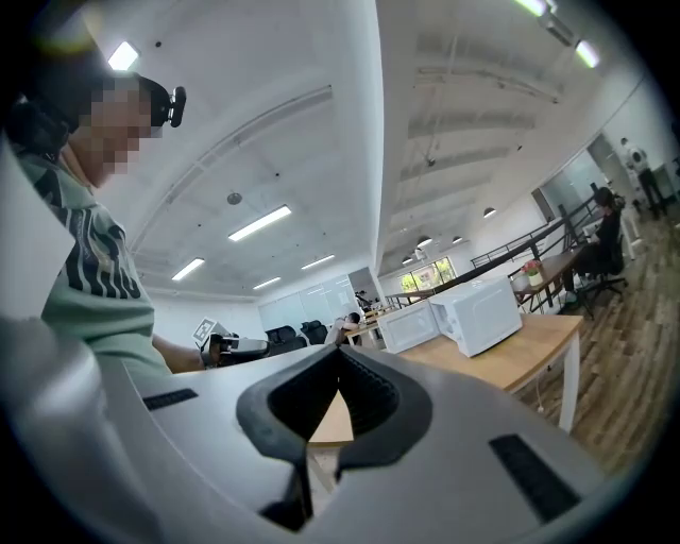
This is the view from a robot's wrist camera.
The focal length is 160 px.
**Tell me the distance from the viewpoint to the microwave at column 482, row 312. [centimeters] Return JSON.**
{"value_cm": 51.2}

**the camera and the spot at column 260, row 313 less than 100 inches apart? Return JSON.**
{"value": false}

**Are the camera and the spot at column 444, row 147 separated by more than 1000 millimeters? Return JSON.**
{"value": true}

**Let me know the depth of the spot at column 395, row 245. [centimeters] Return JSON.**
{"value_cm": 707.6}

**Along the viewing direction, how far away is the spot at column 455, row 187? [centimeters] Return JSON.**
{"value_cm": 468.5}

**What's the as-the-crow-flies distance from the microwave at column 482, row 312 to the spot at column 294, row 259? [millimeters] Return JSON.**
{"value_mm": 6520}

